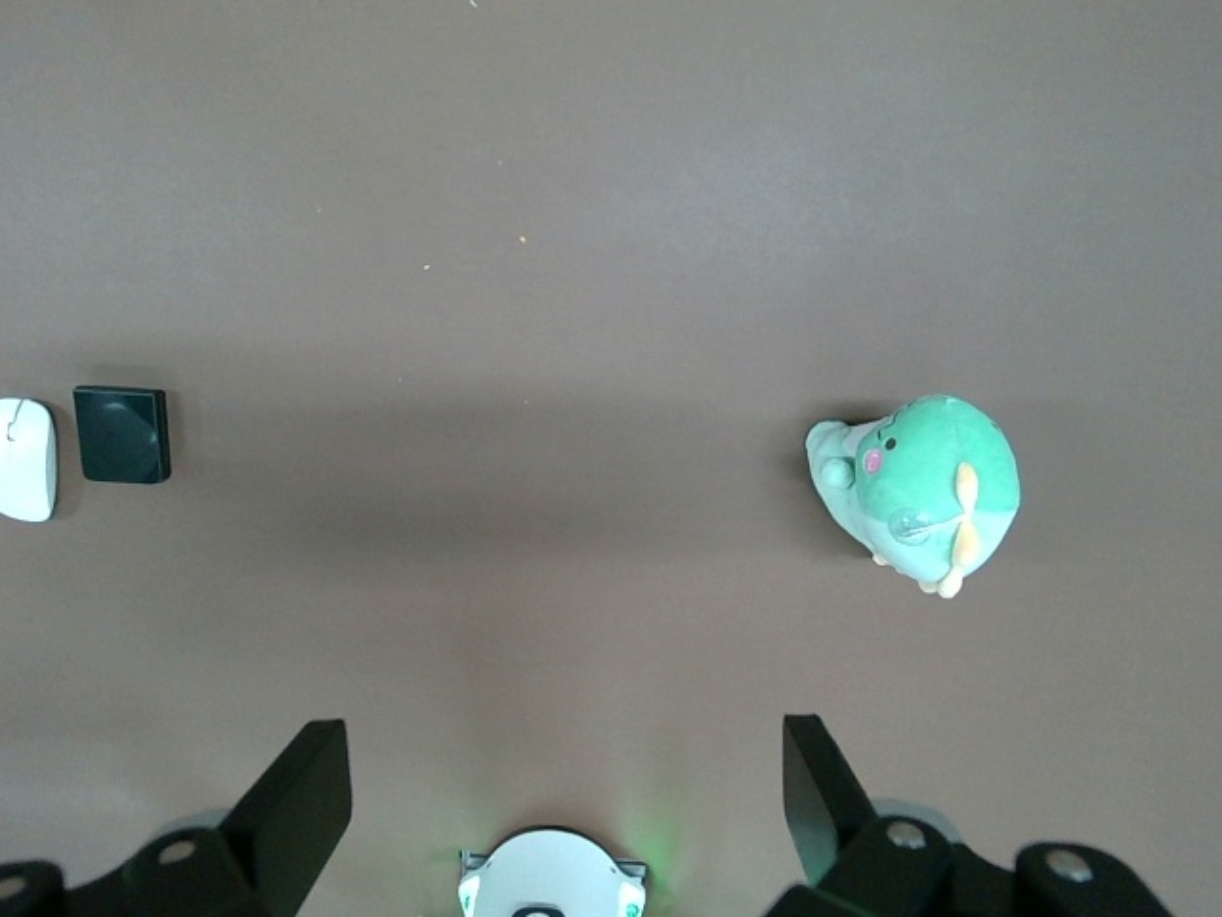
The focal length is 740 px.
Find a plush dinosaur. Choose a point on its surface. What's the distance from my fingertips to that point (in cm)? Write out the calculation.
Where the fingertips would meet: pixel (566, 730), depth ≈ 16.4 cm
Plush dinosaur: pixel (919, 482), depth ≈ 46.3 cm
Forward = object depth - fingertip depth = 46.3 - 16.4 = 29.9 cm
Right of the fingertips ≈ 20.2 cm
Down from the fingertips ≈ -4.7 cm
Total distance = sqrt(forward^2 + right^2 + down^2) = sqrt(29.9^2 + 20.2^2 + (-4.7)^2) = 36.4 cm
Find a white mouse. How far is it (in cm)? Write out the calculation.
Pixel: (27, 430)
Opposite edges: (28, 400), (28, 520)
Span in the image = 520 - 400 = 120 px
Actual span ≈ 11.0 cm
Depth = focal length * actual span / span in the image = 740 * 11.0 / 120 = 67.8 cm
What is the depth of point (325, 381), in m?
0.639
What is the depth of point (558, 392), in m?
0.633
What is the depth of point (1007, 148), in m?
0.572
